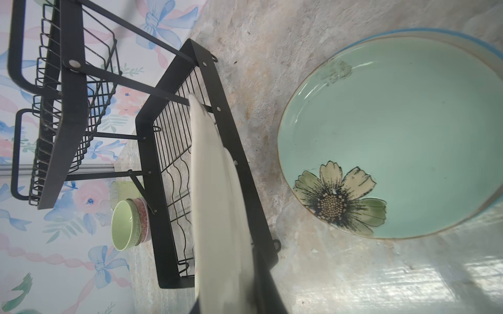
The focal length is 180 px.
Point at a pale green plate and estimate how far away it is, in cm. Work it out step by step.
Location: (394, 130)
Opposite edges: (390, 32), (390, 239)
Size in the image = 239 − 32 = 207 px
Physical size ≈ 19.9 cm
Distance from the camera = focal length × physical size ÷ size in the image = 180 × 19.9 ÷ 207 = 17.3 cm
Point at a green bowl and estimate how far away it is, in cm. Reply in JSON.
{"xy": [124, 225], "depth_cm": 47.7}
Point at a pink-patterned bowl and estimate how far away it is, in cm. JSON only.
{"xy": [143, 217], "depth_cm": 43.6}
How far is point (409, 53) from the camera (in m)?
0.18
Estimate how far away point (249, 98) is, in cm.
32.9
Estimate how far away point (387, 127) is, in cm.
19.5
